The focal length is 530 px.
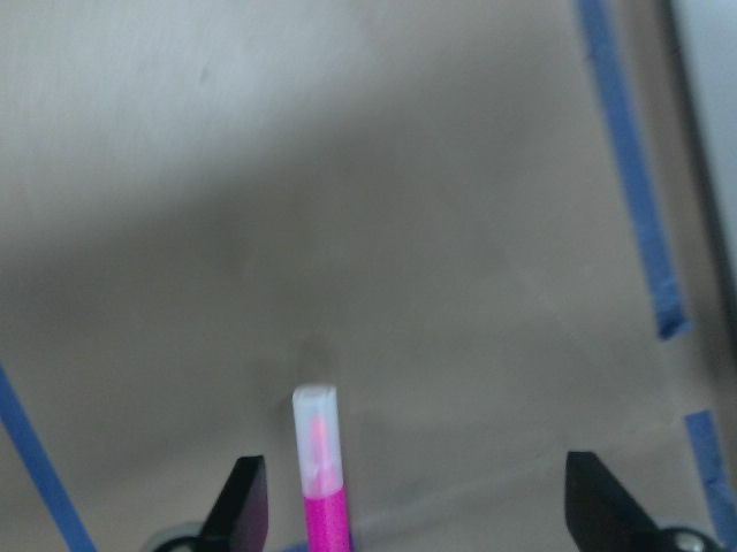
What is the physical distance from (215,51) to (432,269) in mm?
105

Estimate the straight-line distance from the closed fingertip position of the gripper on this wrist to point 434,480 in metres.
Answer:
0.052

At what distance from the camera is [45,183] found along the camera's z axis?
0.189 m

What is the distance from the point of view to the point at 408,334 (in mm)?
196

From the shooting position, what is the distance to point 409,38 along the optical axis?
0.178 meters

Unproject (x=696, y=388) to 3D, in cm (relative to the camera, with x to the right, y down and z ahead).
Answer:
(12.1, 4.1, 19.8)

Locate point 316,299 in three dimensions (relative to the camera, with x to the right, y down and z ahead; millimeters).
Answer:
(-20, 8, 195)

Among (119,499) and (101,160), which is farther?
(119,499)

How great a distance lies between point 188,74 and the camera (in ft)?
0.596

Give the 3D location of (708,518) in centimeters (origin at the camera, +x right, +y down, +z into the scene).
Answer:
(13.2, 9.4, 20.7)

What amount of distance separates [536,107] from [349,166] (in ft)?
0.218

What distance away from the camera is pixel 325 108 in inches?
7.20

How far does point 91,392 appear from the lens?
20.2 centimetres

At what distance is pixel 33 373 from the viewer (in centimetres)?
20.1

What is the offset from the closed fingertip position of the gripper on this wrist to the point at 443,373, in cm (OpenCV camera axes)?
(1.4, -2.2, 3.8)

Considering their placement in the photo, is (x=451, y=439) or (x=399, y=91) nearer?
(x=399, y=91)

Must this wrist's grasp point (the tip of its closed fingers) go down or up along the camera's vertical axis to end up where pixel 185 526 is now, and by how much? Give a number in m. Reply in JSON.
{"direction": "down", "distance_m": 0.041}

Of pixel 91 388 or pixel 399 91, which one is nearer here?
pixel 399 91

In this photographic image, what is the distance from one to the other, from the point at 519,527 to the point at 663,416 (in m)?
0.069

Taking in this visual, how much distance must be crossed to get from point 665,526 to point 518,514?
0.057 metres

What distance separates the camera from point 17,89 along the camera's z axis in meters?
0.183

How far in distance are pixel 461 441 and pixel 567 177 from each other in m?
0.104

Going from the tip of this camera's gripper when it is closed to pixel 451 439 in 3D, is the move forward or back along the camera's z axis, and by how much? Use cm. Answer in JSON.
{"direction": "forward", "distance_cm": 4.3}

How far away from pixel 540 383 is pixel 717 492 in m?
0.084

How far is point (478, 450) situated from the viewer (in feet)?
0.669
